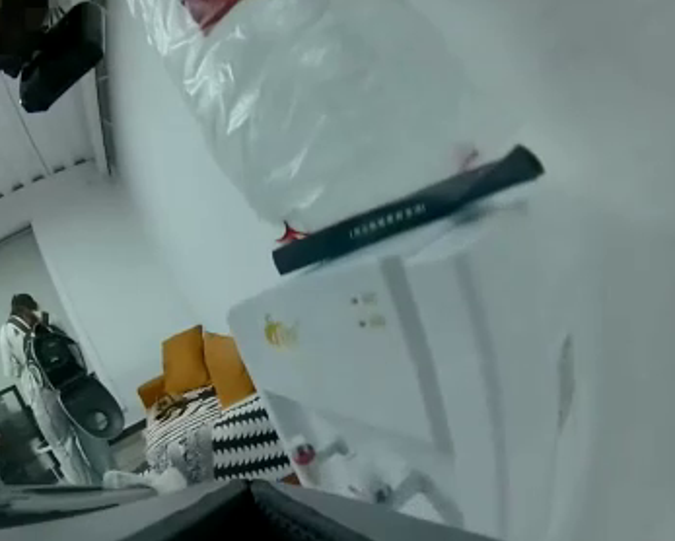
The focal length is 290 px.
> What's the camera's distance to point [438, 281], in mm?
121mm.
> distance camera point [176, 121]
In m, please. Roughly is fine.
1.03m.
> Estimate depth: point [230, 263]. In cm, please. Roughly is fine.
114cm.
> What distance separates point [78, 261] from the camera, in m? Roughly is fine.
2.12m.
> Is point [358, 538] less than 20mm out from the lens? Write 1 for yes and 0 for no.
0
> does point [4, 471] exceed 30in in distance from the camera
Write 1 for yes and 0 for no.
1
